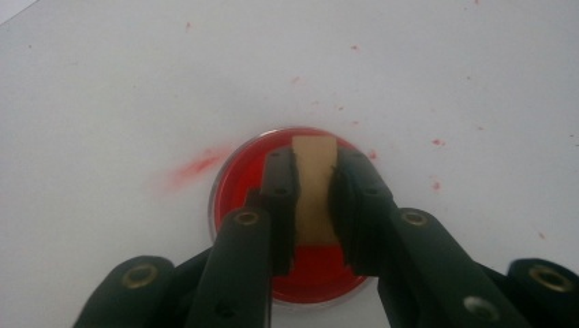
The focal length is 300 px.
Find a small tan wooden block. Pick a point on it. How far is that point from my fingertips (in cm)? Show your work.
Where the fingertips would meet: at (312, 181), depth ≈ 11.2 cm
Small tan wooden block: at (314, 148), depth ≈ 10.6 cm
Ahead = object depth - fingertip depth = 10.6 - 11.2 = -0.6 cm
Right of the fingertips ≈ 0.0 cm
Down from the fingertips ≈ -1.2 cm
Distance = √(ahead² + right² + down²) = √((-0.6)² + 0.0² + (-1.2)²) = 1.3 cm
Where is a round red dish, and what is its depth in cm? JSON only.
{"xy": [320, 280], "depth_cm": 11.9}
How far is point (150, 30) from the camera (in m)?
0.173
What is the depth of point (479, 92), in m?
0.182
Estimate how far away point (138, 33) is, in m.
0.171
